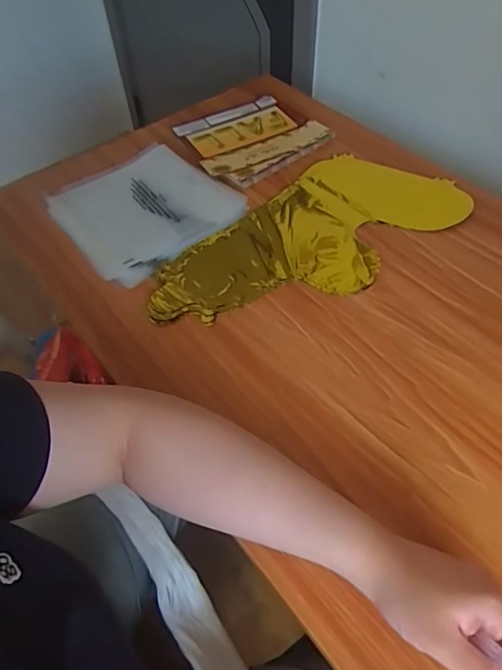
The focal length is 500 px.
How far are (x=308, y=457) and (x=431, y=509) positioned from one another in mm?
119

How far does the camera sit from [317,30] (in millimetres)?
896

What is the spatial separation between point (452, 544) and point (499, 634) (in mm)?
102

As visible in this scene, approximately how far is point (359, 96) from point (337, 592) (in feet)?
3.042

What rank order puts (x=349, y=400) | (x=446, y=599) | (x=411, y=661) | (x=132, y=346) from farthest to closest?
(x=132, y=346)
(x=349, y=400)
(x=411, y=661)
(x=446, y=599)

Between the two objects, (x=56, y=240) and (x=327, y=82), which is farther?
(x=327, y=82)

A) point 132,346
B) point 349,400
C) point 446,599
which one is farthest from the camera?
point 132,346

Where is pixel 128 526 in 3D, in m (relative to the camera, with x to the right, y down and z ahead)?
(-0.150, 0.235, 0.609)

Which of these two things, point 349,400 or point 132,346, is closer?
point 349,400

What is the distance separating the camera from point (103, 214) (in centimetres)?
69.5

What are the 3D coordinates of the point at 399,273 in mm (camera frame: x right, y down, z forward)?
(183, -76, 613)

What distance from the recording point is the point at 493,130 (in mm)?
1096

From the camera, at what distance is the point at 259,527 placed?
1.295 feet

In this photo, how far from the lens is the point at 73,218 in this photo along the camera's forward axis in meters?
0.682

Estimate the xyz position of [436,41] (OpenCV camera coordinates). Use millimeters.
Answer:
(334, -528, 893)

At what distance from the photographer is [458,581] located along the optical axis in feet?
1.128

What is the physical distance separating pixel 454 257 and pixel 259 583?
80.0cm

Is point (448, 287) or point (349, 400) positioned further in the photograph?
point (448, 287)

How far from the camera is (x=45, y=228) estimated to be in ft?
2.158

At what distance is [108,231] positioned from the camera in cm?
66.5

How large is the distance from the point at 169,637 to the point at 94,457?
12.24 inches

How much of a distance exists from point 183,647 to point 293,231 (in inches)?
20.85

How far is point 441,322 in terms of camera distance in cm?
56.9
